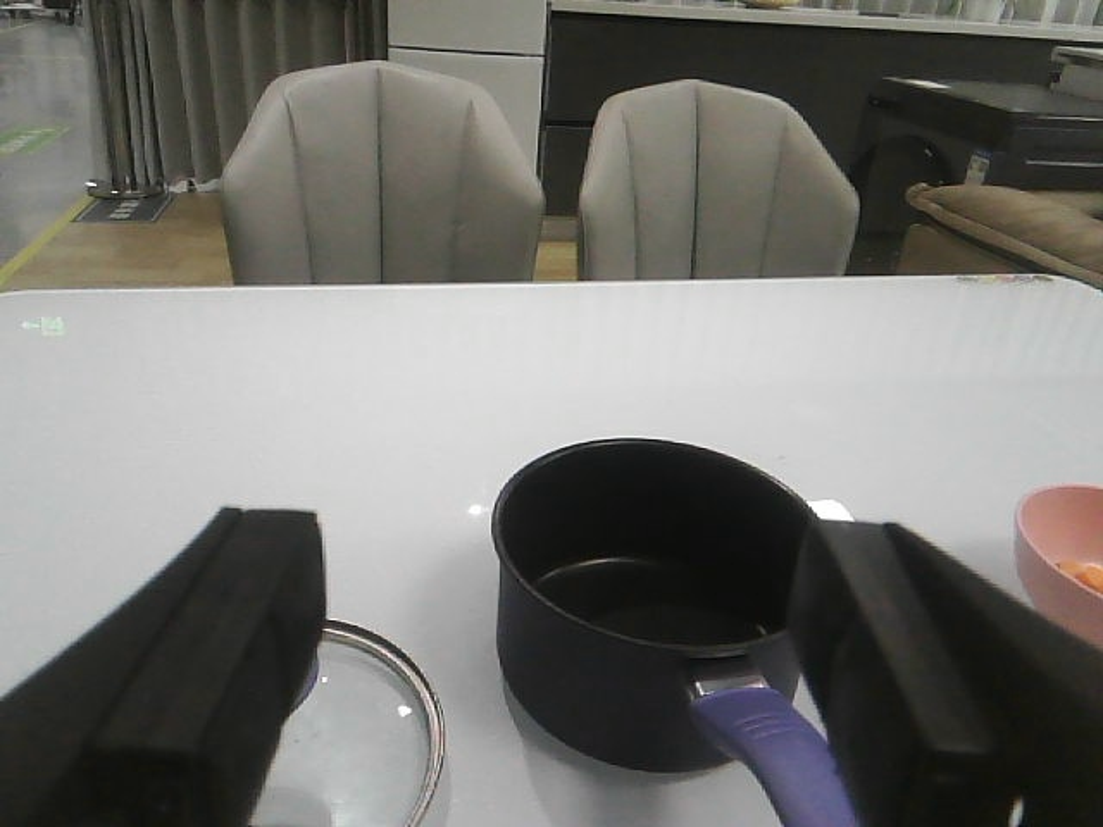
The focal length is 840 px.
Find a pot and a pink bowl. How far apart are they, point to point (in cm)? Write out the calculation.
Pot: at (648, 552), depth ≈ 52.4 cm
Pink bowl: at (1059, 521), depth ≈ 53.7 cm
Difference across the image ≈ 26.0 cm
Depth difference = 53.7 - 52.4 = 1.3 cm
Distance = √(difference across the image² + depth difference²) = √(26.0² + 1.3²) = 26.0 cm
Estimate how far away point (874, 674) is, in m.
0.085
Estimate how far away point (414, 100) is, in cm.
136.2
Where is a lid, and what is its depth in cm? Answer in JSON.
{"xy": [357, 762], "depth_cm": 39.6}
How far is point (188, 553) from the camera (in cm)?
9.4
